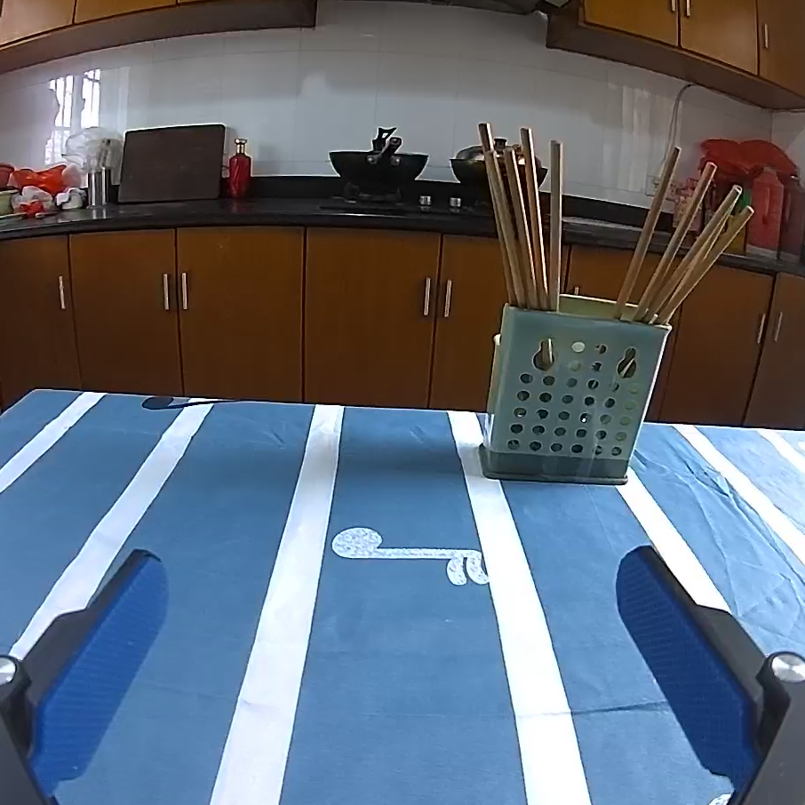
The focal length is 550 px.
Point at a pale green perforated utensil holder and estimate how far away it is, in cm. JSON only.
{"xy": [571, 376], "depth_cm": 40.1}
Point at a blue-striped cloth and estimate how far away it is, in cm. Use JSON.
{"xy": [394, 733], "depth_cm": 21.6}
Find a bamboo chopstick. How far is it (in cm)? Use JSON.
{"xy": [655, 288], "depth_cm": 36.5}
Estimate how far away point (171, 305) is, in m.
1.497
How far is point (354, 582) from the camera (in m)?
0.313
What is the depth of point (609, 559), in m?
0.343
